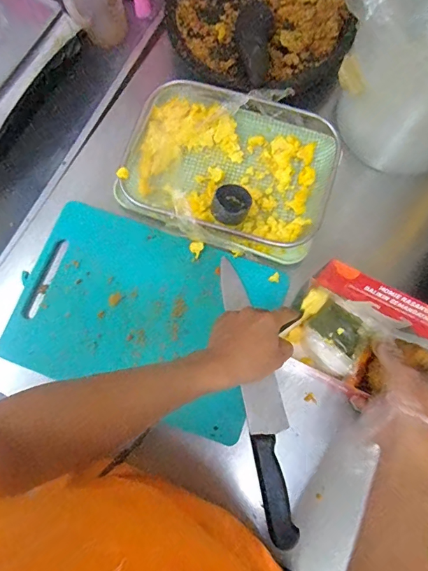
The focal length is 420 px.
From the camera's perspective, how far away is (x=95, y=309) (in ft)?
1.90

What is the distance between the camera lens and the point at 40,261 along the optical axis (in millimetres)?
606

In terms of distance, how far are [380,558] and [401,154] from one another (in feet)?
1.71

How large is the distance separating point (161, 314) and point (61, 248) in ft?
0.58

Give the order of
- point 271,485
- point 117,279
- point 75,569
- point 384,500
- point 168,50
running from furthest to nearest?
point 168,50, point 117,279, point 271,485, point 384,500, point 75,569

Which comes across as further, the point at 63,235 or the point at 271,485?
the point at 63,235

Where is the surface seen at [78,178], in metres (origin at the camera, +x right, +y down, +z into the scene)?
(-0.211, -0.166, 0.648)

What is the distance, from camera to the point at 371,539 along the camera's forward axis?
0.37 m

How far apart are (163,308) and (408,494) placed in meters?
0.36

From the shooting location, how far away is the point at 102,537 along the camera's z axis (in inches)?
9.93

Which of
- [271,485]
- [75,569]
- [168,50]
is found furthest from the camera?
[168,50]

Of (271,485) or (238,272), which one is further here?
(238,272)

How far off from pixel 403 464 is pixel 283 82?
0.54 m

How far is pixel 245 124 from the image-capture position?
63.7cm

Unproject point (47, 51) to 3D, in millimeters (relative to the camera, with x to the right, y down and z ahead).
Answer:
(-251, -353, 628)

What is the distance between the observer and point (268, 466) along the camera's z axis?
1.730ft

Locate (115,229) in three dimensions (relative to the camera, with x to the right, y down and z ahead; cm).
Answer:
(-14.4, -8.3, 61.0)

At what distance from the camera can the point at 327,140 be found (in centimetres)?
62.0

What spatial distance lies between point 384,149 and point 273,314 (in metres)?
0.33

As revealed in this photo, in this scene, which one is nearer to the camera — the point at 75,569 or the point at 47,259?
the point at 75,569

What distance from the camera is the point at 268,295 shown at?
0.59 meters

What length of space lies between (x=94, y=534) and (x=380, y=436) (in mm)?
292

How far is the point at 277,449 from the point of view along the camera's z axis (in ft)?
1.75
